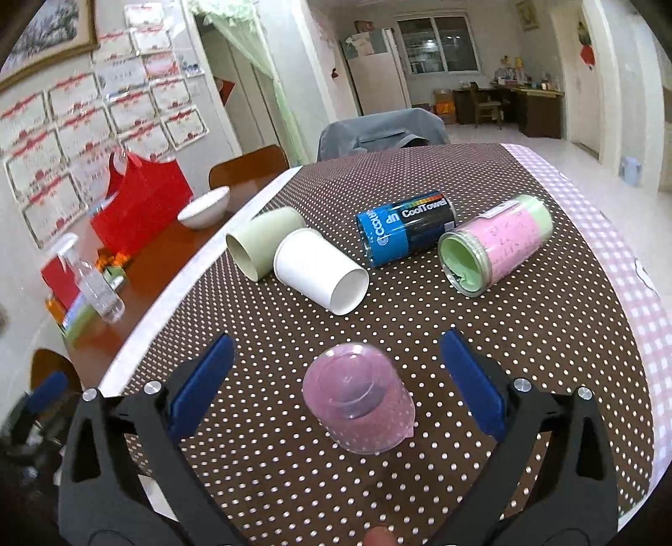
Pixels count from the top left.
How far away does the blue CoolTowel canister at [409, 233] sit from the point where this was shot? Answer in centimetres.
About 27 cm from the camera.

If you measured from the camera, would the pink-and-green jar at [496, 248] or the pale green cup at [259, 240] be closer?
The pink-and-green jar, it seems.

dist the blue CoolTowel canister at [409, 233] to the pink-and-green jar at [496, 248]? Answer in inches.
They're about 4 in apart.

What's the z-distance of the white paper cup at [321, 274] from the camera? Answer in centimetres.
It's 24 cm away.

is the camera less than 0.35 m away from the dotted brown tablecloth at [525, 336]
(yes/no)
Yes

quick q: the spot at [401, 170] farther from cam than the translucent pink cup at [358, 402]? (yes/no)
Yes

